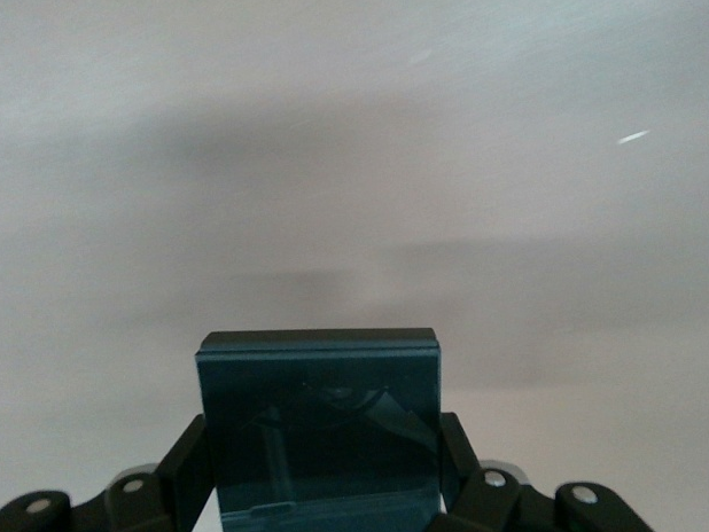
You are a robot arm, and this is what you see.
distance camera to the black phone @ (319, 414) (cm): 13
the spot at pixel (664, 133) camera distance (cm): 19
the spot at pixel (79, 444) vs the spot at pixel (671, 234) nearer camera: spot at pixel (671, 234)
distance camera to the spot at pixel (308, 65) (cm): 19
range to the spot at pixel (573, 56) (cm): 18
the spot at pixel (503, 60) distance to camera (cm): 18
the spot at pixel (283, 451) z-depth (cm): 13
true distance the black phone @ (319, 414) to the spot at pixel (573, 56) (cm): 17
